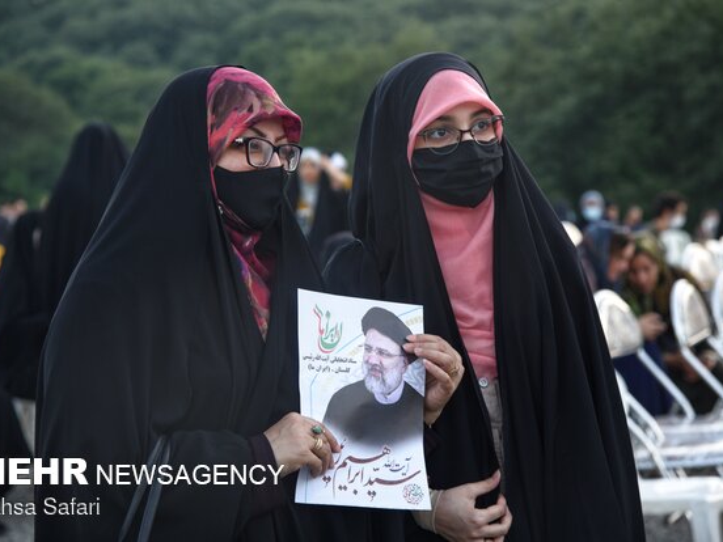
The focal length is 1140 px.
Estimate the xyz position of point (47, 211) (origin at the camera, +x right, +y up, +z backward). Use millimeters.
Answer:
(-1660, 315, -6030)

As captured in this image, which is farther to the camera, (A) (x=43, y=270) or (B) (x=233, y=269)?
(A) (x=43, y=270)

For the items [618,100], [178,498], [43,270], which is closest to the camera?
[178,498]

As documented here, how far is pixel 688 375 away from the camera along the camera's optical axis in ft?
23.0

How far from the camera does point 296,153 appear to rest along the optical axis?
2.51 meters

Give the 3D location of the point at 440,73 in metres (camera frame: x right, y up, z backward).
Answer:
(0.19, 0.47, -2.72)

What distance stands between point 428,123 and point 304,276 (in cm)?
49

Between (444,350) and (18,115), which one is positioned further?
(18,115)

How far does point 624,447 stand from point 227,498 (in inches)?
39.2

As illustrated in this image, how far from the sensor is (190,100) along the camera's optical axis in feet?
7.95

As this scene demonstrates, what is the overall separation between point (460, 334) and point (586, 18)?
45.7m

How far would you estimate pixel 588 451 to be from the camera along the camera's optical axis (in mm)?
2578

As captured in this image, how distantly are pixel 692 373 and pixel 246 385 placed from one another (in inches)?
204

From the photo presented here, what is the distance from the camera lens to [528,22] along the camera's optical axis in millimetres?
49045

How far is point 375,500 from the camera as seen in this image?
232cm

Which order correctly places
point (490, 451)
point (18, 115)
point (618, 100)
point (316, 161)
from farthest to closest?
point (18, 115) → point (618, 100) → point (316, 161) → point (490, 451)

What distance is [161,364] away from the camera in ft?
7.29

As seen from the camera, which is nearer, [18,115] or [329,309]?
[329,309]

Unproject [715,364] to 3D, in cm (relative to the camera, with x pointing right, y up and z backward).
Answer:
(225, -59, -727)

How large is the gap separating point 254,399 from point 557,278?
2.67ft

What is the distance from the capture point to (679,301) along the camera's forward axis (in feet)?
19.9

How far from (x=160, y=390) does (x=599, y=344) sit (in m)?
1.08

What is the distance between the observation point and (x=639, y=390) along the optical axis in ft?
20.8
